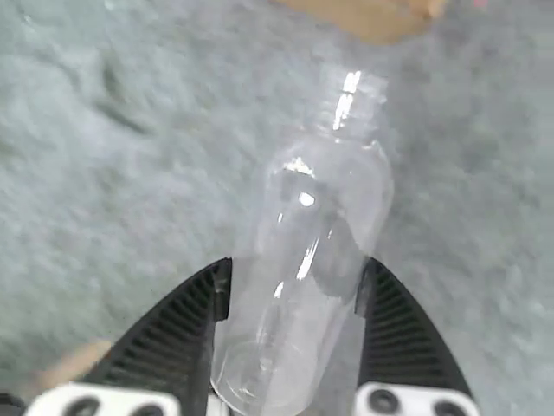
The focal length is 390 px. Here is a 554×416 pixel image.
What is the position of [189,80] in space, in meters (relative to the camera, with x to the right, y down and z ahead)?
(-0.045, -0.060, 0.184)

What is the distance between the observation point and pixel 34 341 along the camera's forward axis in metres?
0.205

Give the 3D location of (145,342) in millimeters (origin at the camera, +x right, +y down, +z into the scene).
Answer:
(-33, 32, 92)

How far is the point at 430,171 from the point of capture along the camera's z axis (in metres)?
0.204

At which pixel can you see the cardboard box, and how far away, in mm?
(371,17), 182 mm

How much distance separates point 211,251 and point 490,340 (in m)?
0.171

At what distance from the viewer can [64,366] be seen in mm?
209

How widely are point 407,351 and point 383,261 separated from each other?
4.91 inches

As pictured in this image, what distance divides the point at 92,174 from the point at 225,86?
7.7cm

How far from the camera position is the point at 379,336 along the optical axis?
98 mm

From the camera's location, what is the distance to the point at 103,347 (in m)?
0.209

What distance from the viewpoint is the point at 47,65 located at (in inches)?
7.00

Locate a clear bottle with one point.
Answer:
(316, 216)

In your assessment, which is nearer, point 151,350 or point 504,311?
point 151,350

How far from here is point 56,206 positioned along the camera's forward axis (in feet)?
0.629

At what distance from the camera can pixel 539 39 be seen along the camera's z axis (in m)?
0.193

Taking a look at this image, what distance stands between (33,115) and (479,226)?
23.1cm
